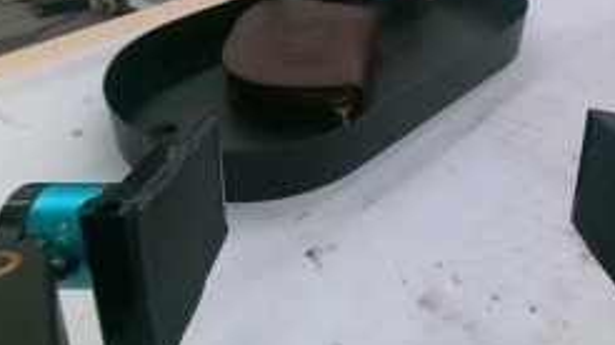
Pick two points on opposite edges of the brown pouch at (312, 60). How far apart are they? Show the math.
Physical span ≈ 8.4 cm
Edge pixels: (223, 53), (372, 65)
Apparent span = √((372 − 223)² + (65 − 53)²) = 149 px
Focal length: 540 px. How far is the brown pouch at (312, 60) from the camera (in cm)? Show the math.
Depth = focal length × physical span ÷ apparent span = 540 × 8.4 ÷ 149 = 30.4 cm
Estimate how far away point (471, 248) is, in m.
0.227
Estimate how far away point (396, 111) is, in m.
0.272
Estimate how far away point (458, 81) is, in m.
0.310
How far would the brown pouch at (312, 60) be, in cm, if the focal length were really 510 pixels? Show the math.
Depth = focal length × physical span ÷ apparent span = 510 × 8.4 ÷ 149 = 28.8 cm
